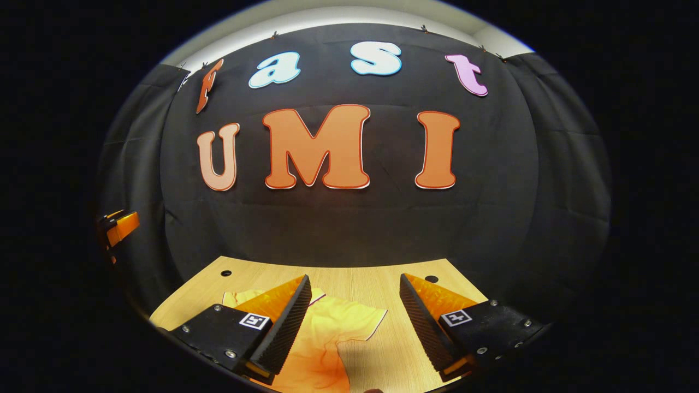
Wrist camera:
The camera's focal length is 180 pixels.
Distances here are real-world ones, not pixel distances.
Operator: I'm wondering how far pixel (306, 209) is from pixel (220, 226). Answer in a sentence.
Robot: I'd say 43.8 cm.
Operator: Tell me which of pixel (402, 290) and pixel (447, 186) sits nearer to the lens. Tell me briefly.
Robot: Pixel (402, 290), it seems.
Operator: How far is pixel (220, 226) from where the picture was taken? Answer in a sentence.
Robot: It's roughly 62.3 cm from the lens.
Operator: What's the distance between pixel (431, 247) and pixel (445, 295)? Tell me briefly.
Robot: Looks like 62.9 cm.
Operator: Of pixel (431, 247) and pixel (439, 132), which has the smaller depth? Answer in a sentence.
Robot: Pixel (439, 132) is the nearer one.
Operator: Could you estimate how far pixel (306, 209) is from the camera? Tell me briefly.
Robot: Close to 59.0 cm.
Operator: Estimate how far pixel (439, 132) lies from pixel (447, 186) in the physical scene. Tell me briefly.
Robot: Roughly 22.0 cm in a straight line.
